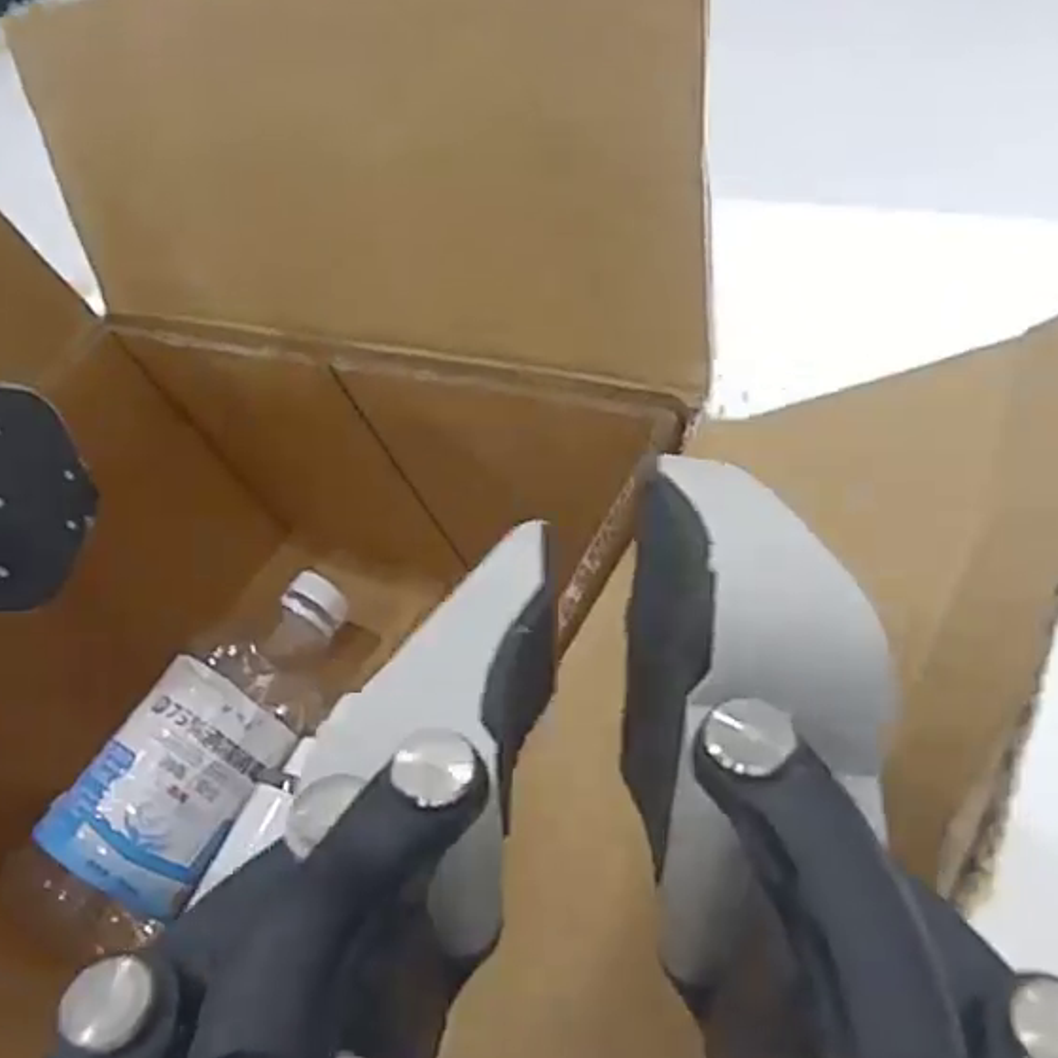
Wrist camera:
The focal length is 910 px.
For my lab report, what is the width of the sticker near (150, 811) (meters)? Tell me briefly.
The sticker near (150, 811) is approximately 0.059 meters in width.

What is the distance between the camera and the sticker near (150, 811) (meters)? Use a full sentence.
The distance between the lens and the sticker near (150, 811) is 0.352 meters.

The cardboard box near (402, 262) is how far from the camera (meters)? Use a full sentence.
The camera's distance to the cardboard box near (402, 262) comes out to 0.282 meters.

